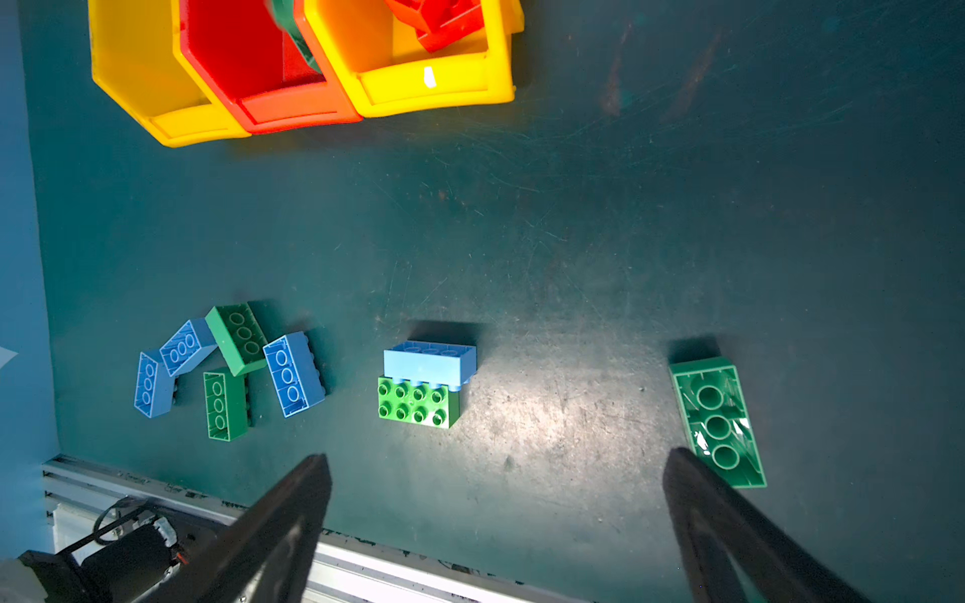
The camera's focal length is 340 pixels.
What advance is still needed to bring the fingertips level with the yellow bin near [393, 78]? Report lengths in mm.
199 millimetres
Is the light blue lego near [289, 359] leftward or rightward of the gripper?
left
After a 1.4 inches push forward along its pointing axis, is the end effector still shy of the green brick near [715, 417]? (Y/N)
Y
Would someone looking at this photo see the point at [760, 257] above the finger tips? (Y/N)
Y
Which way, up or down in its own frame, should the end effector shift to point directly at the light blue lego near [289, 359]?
down
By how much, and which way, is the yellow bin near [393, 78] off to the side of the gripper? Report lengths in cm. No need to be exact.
6 centimetres left
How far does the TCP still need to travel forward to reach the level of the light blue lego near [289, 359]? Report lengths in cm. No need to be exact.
18 centimetres
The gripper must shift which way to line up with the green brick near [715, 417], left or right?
right
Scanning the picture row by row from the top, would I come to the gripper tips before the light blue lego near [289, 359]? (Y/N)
N
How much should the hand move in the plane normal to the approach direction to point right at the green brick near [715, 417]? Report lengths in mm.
133 millimetres right, 62 millimetres down
